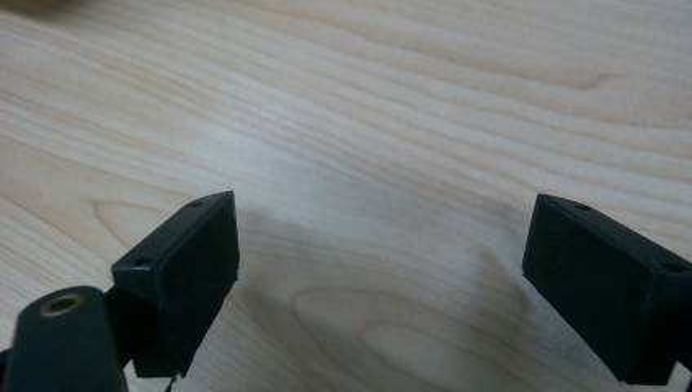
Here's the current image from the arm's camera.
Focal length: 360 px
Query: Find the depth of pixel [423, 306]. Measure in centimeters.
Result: About 10.2 cm.
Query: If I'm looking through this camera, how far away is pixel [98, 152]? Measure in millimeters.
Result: About 130 mm.
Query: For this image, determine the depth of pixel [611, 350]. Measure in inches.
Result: About 2.6 in.
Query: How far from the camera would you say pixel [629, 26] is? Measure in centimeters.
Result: About 15.4 cm.
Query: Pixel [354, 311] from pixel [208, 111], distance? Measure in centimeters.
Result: About 9.3 cm.
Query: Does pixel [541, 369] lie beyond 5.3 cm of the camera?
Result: Yes.
